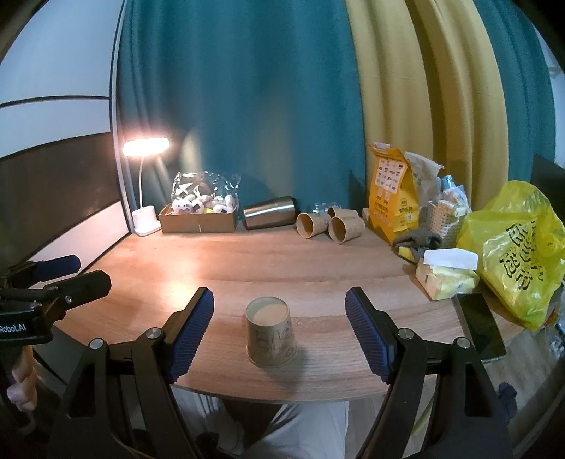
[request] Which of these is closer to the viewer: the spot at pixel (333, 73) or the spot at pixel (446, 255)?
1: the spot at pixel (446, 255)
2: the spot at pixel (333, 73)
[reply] 1
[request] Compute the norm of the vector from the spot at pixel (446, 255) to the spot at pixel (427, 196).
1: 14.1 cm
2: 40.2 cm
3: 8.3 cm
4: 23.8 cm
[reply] 4
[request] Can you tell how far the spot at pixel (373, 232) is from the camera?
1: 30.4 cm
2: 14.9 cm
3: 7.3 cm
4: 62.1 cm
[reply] 4
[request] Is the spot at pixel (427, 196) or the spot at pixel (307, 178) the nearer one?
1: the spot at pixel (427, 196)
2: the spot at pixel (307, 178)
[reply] 1
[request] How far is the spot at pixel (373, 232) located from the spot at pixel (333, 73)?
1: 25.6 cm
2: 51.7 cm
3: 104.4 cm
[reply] 2
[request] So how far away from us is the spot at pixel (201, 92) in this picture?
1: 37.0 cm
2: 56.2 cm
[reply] 2
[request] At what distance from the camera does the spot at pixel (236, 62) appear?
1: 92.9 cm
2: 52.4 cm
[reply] 2
